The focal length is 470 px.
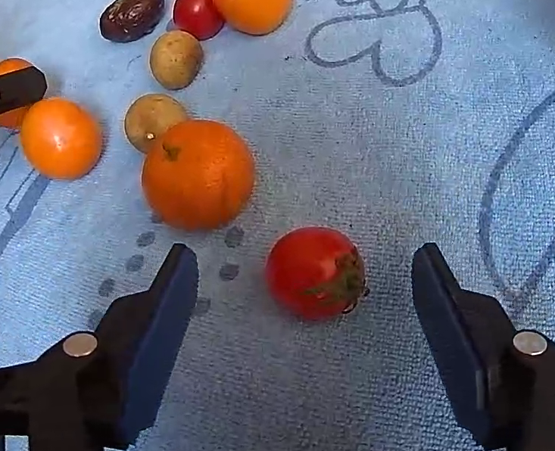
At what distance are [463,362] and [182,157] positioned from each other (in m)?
0.104

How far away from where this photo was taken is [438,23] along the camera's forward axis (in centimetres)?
17.6

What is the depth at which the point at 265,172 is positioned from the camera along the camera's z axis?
0.554 feet

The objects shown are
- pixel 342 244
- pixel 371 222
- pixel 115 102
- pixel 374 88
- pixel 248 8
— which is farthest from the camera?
pixel 115 102

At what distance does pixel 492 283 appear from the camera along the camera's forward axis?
0.123m

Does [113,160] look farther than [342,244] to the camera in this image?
Yes

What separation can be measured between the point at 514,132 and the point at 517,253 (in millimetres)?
46

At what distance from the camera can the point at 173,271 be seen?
10.4 cm

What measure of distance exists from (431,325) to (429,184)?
61 millimetres

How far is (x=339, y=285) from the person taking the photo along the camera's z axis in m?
0.121

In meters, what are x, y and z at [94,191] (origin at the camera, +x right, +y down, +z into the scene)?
(-0.079, -0.012, 0.191)

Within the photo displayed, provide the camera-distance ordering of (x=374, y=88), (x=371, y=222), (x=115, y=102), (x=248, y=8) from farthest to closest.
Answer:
(x=115, y=102) > (x=248, y=8) > (x=374, y=88) > (x=371, y=222)

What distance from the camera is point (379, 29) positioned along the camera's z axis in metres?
0.185

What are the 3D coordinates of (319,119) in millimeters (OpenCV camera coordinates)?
(16, -40, 172)

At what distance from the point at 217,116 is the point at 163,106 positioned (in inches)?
0.98

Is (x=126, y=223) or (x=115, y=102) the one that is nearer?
(x=126, y=223)

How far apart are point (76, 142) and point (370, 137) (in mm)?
122

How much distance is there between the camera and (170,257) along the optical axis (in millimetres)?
109

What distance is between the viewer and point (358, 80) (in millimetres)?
176

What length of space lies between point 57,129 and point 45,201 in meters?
0.036

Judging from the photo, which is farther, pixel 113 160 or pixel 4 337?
pixel 113 160

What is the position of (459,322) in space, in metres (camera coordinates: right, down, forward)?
(0.034, 0.019, 0.082)

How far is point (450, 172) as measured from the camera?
14.4 cm
